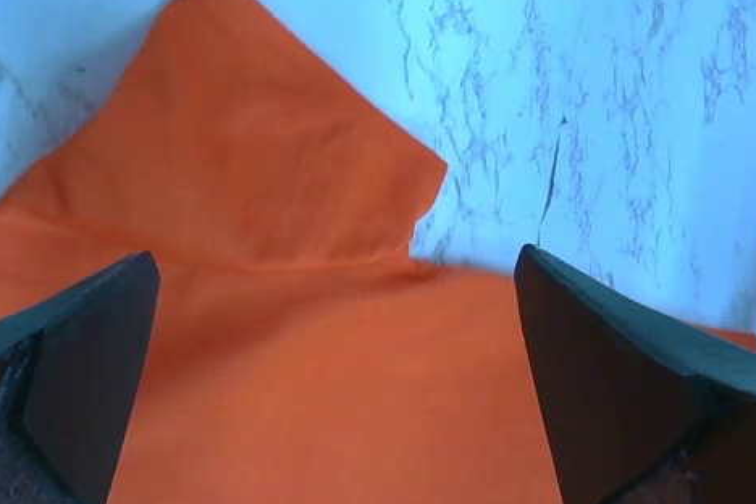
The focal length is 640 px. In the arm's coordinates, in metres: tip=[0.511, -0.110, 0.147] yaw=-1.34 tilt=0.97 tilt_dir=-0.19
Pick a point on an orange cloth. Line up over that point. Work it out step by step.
Orange cloth: pixel (336, 420)
Going straight down, the gripper lands at: (182, 229)
Gap right in the picture ≈ 0.080 m
Gap up in the picture ≈ -0.099 m
Picture right, in the arm's axes = (cos(yaw), sin(yaw)) = (cos(-1.34), sin(-1.34)) = (0.229, -0.973)
Picture up, in the arm's axes = (-sin(yaw), cos(yaw)) = (0.973, 0.229)
Move = gap right × picture right + gap up × picture up = 0.080 × (0.229, -0.973) + (-0.099) × (0.973, 0.229) = (-0.078, -0.101) m
New position = tip + move = (0.511, -0.110) + (-0.078, -0.101) = (0.433, -0.211) m
Length of the move = √((-0.078)² + (-0.101)²) = 0.128 m
Already lined up (within 0.02 m)? 0.128 ≥ 0.02, so no
